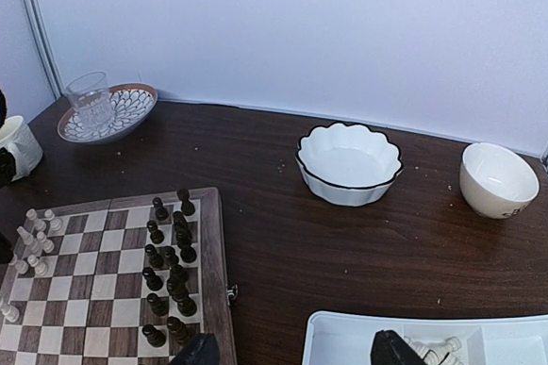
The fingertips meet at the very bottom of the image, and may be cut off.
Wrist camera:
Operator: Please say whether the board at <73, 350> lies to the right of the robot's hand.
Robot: No
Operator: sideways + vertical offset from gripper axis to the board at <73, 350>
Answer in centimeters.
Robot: Move the gripper 20.6 centimeters left and 15.0 centimeters down.
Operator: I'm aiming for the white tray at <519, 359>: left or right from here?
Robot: For the white tray at <519, 359>, it's right.
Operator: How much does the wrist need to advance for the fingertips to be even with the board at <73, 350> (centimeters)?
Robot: 7.6 centimeters more.
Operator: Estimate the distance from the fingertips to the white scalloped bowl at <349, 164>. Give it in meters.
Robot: About 0.372 meters.
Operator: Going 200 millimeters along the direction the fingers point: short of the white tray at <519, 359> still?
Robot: No
